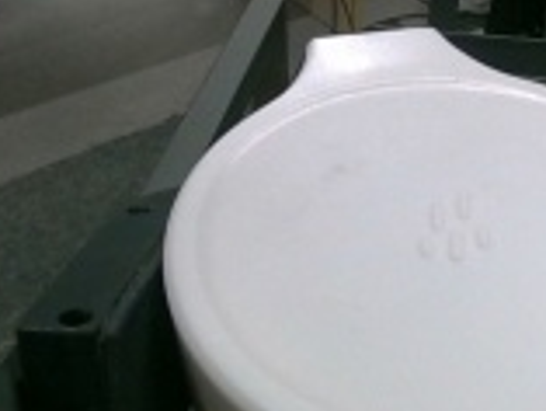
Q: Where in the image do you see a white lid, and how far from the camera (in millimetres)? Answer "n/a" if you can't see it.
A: [453, 280], 74 mm
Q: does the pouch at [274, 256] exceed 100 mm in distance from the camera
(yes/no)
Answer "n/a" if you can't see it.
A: n/a
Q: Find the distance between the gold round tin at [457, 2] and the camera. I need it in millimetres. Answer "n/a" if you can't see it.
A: n/a
